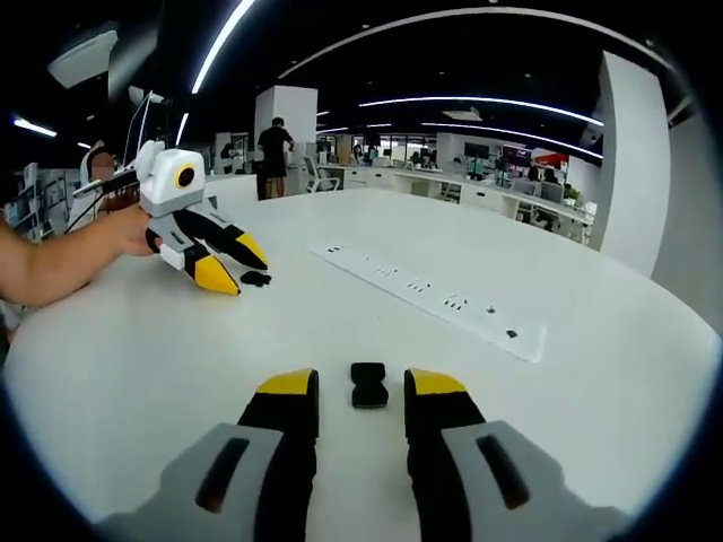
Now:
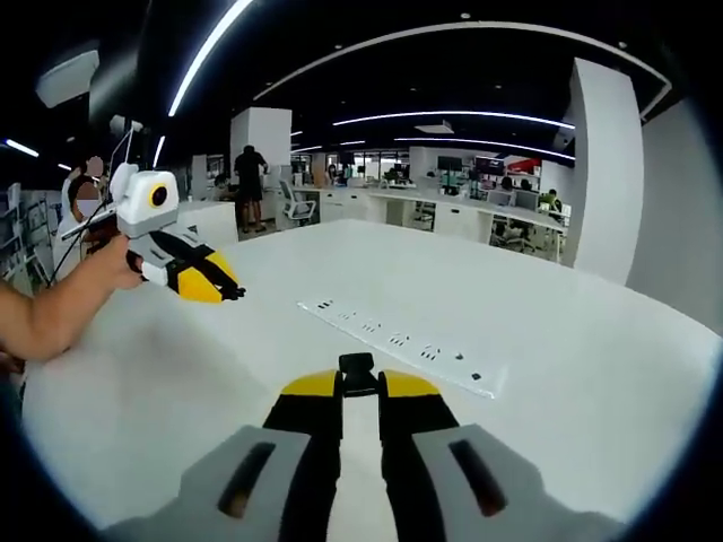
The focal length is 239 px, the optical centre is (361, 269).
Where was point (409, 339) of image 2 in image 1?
[430, 286]
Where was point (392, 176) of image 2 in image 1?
[418, 160]
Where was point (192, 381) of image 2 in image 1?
[170, 315]
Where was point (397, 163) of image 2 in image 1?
[423, 148]
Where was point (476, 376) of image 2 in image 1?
[511, 333]
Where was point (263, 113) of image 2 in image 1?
[289, 92]
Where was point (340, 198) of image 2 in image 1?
[365, 176]
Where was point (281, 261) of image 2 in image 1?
[296, 215]
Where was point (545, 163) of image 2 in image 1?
[572, 158]
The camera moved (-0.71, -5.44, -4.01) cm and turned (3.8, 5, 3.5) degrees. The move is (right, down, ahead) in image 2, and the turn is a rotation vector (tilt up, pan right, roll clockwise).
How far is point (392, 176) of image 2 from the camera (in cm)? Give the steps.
Match in image 1: (418, 160)
Lens distortion: too large to triangulate
Depth by eye ≈ 406.7 cm
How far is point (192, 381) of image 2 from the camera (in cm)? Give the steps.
Match in image 1: (170, 315)
Lens distortion: too large to triangulate
Depth by eye ≈ 18.6 cm
